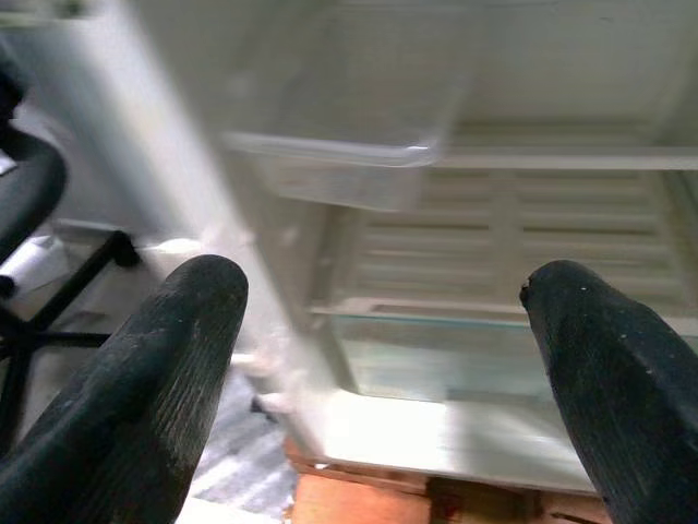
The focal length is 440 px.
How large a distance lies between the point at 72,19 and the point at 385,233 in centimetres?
34.4

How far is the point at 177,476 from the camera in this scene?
68 mm

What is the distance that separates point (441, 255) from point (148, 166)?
302 millimetres

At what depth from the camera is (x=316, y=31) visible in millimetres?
344

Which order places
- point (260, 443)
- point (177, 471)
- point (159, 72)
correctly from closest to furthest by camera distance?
point (177, 471) → point (159, 72) → point (260, 443)

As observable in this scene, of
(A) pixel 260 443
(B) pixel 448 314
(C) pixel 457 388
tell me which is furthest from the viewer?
(A) pixel 260 443

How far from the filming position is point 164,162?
18.0 cm

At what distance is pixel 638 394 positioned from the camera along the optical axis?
0.062 m

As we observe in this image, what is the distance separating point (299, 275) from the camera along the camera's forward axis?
367 mm

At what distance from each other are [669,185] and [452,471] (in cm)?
39.0

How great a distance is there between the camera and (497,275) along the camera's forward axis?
1.316 feet

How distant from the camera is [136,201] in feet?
0.600

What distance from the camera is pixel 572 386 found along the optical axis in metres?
0.080

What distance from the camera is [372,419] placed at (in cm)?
55.9

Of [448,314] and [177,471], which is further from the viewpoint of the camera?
[448,314]

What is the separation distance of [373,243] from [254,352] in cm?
18.6

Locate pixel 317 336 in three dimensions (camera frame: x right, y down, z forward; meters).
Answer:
(-0.030, 0.080, 0.434)

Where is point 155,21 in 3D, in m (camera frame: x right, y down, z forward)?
(-0.072, -0.087, 0.162)

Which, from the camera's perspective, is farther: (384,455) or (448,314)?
(384,455)

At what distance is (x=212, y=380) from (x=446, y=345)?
380mm

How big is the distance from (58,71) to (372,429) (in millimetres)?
514

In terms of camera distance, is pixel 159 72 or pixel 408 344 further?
pixel 408 344

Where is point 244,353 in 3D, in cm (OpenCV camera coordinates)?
(-7.0, 6.5, 29.6)
